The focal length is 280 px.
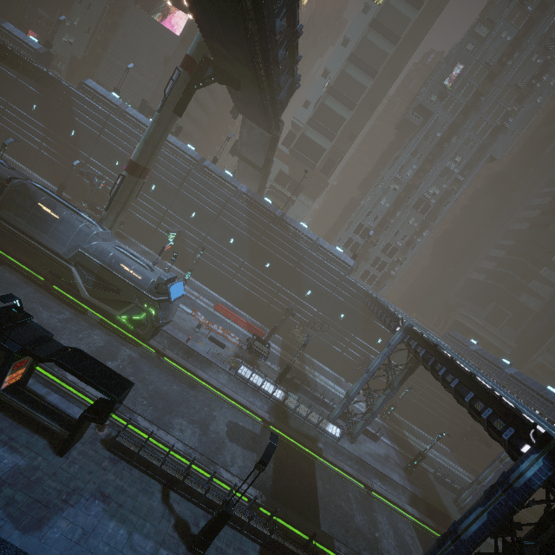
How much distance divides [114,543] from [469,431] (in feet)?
145

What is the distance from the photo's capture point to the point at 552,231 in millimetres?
48594

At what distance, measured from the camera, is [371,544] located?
720 inches

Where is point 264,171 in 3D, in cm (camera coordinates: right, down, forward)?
(-172, -1456, 3803)

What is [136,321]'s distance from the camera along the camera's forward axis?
2066 centimetres

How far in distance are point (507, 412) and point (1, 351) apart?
20703 millimetres

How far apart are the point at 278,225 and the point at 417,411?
32322 millimetres

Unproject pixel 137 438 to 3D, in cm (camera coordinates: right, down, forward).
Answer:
(-758, 870, 1502)

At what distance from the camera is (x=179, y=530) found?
11602 mm

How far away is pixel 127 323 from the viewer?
20719 mm

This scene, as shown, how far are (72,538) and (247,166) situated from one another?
4011cm

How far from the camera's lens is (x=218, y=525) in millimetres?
10883

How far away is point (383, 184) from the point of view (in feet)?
159

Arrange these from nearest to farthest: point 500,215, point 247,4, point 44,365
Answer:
point 247,4, point 44,365, point 500,215

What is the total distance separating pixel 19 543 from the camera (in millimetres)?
8742

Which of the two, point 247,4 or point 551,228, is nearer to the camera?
point 247,4

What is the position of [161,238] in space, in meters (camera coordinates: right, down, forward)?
(-15.40, -5.25, 36.91)

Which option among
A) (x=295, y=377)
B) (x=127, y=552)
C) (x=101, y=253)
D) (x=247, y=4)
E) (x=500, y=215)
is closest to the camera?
(x=127, y=552)

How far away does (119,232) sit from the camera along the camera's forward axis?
118 ft

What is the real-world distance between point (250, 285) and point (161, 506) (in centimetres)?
2678

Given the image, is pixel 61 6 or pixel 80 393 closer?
pixel 80 393

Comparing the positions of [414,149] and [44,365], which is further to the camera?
[414,149]

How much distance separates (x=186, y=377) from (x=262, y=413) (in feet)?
21.8
